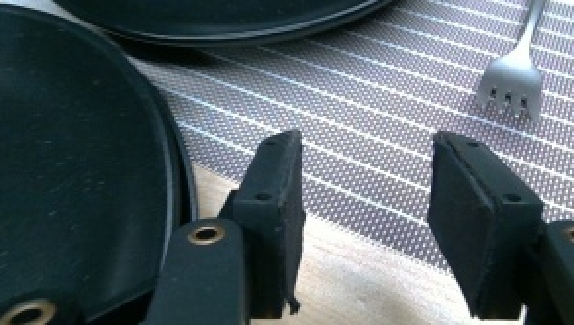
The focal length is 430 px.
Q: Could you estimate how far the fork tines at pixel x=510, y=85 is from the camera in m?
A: 0.159
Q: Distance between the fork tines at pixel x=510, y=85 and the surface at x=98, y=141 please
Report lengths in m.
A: 0.150
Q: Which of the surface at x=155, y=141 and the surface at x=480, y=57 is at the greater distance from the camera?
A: surface at x=480, y=57
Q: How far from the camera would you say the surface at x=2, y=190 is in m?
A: 0.144
